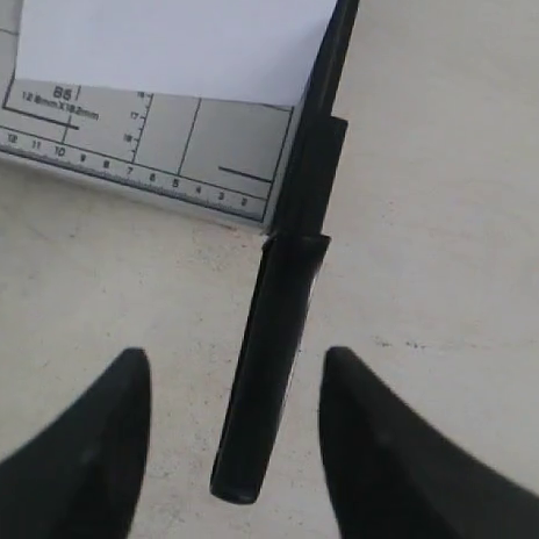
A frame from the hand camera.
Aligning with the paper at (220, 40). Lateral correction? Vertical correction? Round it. Move 1 cm to the left and 6 cm up to align with the paper.
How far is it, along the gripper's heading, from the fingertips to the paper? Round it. Roughly 16 cm.
